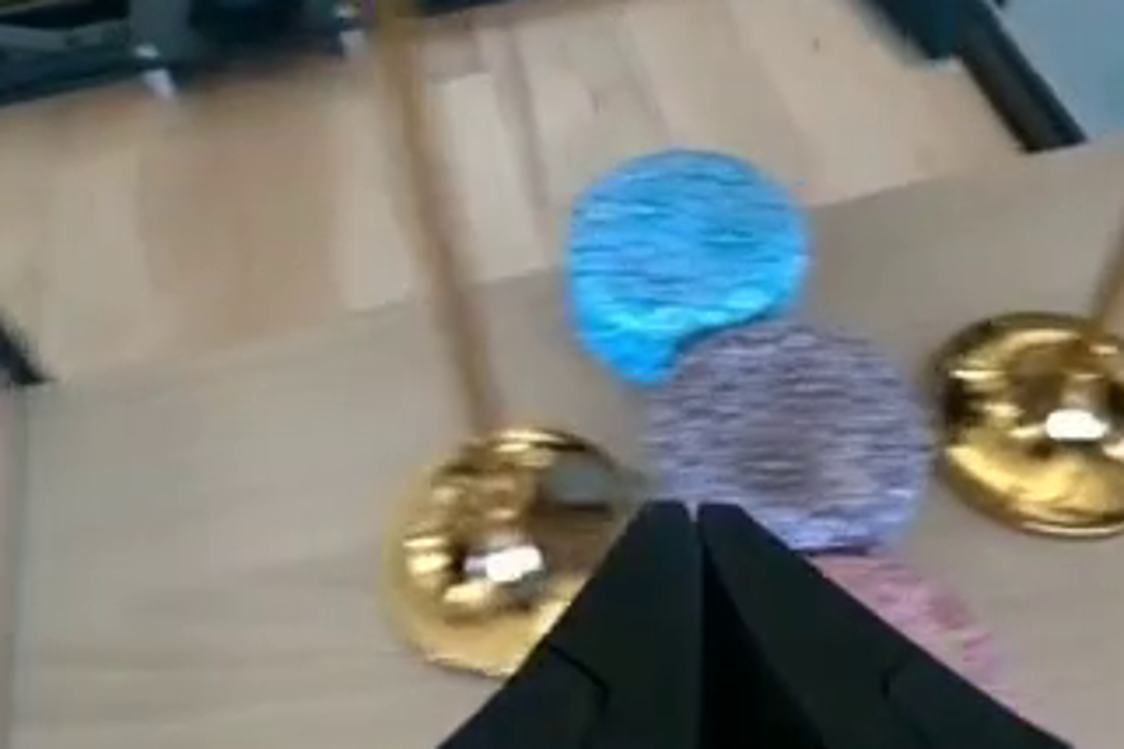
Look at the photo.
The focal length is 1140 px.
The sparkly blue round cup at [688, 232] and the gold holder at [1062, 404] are 10 centimeters apart.
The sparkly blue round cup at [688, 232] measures 6 centimeters across.
